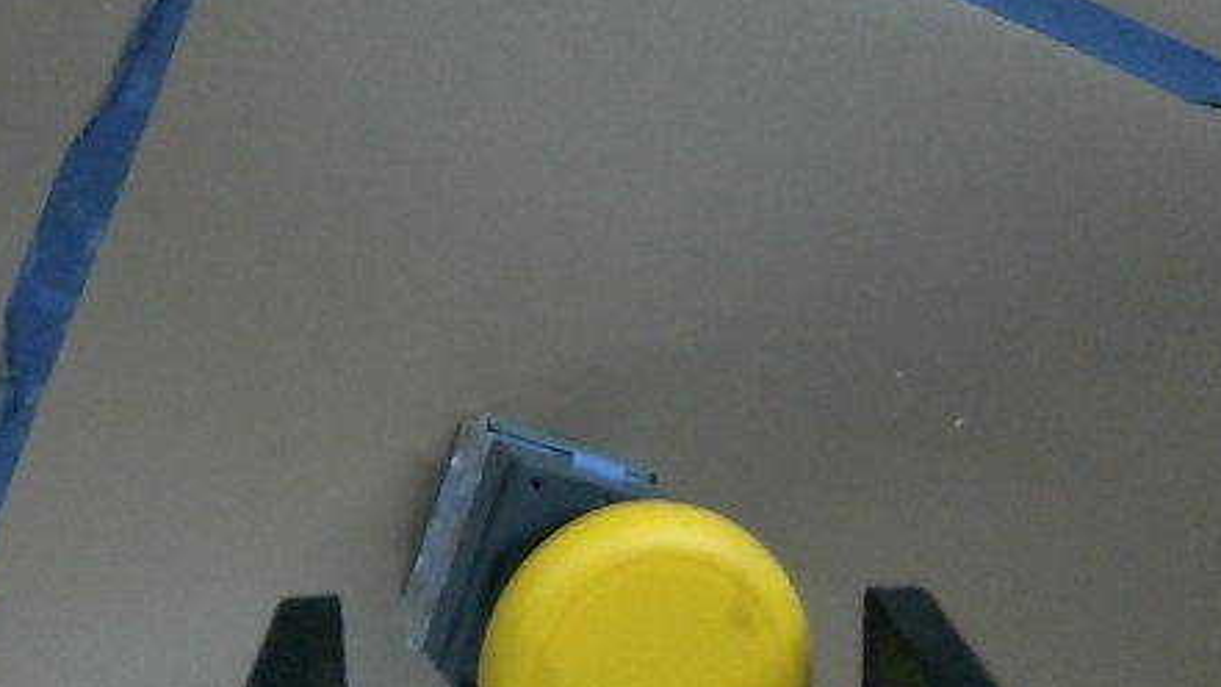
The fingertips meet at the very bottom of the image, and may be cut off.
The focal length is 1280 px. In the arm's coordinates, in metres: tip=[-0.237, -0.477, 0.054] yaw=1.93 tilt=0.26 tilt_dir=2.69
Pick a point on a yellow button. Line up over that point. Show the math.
Yellow button: pixel (643, 671)
Spot straight below the gripper: (601, 664)
Error right in the picture ≈ 0.001 m
Error up in the picture ≈ 0.004 m
Picture right, in the arm's axes = (cos(yaw), sin(yaw)) = (cos(1.93), sin(1.93)) = (-0.352, 0.936)
Picture up, in the arm's axes = (-sin(yaw), cos(yaw)) = (-0.936, -0.352)
Move = error right × picture right + error up × picture up = 0.001 × (-0.352, 0.936) + 0.004 × (-0.936, -0.352) = (-0.004, 0.000) m
Target = tip + move = (-0.237, -0.477) + (-0.004, 0.000) = (-0.241, -0.477) m
Distance to move = √((-0.004)² + 0.000²) = 0.004 m
Lined up before the move (within 0.02 m)? 0.004 < 0.02, so yes
